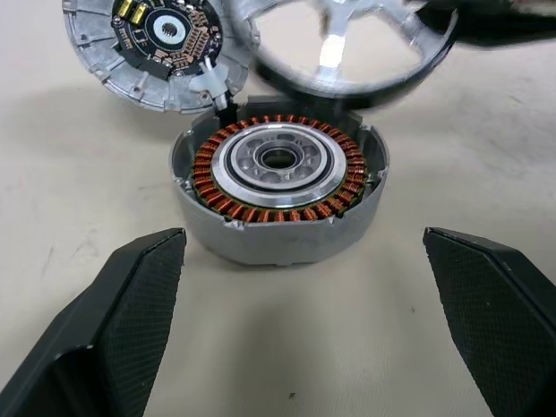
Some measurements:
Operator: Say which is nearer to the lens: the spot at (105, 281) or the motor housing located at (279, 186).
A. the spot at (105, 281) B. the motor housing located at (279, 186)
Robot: A.
